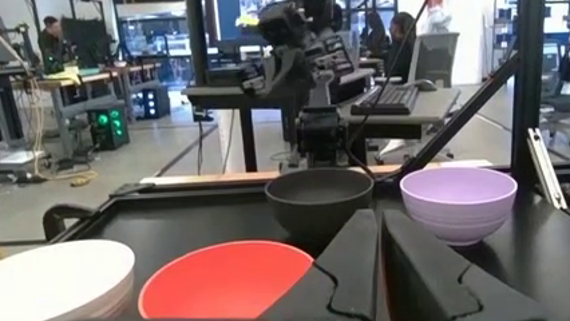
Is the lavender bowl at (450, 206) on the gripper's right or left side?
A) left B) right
B
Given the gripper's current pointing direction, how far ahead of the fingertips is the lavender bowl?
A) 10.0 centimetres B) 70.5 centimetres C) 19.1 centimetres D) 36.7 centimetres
D
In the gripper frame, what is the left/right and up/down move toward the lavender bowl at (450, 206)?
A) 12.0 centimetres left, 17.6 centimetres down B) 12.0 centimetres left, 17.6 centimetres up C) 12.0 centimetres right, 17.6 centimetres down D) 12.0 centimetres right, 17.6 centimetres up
C
